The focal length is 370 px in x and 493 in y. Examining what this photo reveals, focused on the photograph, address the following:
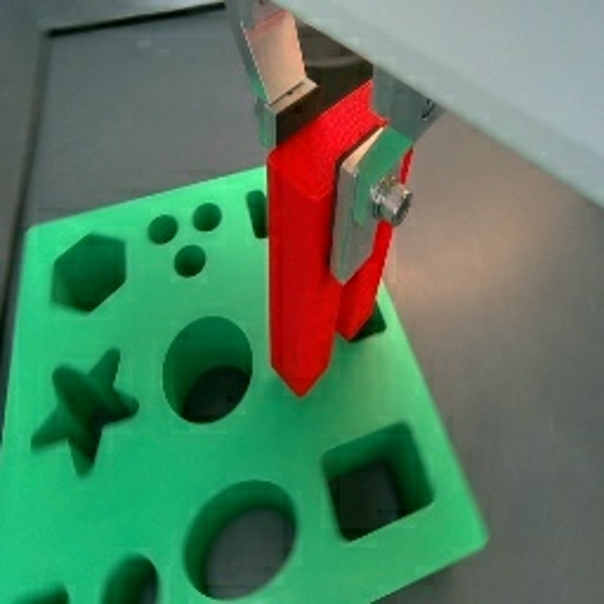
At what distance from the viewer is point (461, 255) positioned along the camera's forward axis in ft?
1.050

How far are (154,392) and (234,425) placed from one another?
4.9 centimetres

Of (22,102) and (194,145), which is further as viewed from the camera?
(22,102)

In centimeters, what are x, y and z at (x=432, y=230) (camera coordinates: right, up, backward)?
(12.4, 5.0, -33.2)

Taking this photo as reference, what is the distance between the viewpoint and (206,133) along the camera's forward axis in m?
0.389

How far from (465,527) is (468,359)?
118mm

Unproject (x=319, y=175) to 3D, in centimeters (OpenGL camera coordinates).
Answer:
(0.8, 3.2, -12.3)

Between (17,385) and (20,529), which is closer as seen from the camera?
(20,529)

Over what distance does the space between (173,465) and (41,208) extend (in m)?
0.264

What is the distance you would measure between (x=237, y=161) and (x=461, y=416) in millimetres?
265

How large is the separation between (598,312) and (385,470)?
0.684 ft

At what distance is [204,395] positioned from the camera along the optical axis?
26.1 centimetres

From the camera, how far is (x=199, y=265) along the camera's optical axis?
0.263 meters

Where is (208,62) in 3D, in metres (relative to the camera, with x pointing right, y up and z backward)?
(-0.105, 0.221, -0.447)

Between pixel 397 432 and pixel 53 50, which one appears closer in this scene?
pixel 397 432

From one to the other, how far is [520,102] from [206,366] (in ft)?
0.768

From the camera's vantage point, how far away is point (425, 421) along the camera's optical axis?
0.203 m

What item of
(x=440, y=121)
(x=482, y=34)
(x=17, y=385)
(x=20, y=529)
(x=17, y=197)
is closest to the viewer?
(x=482, y=34)

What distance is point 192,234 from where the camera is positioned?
0.853 ft

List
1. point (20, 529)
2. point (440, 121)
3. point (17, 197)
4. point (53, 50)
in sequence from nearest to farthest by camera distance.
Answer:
1. point (20, 529)
2. point (17, 197)
3. point (440, 121)
4. point (53, 50)

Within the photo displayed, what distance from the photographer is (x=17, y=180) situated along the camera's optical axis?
35.5 cm

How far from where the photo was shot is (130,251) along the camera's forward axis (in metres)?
0.253

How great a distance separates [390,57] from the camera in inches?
2.89
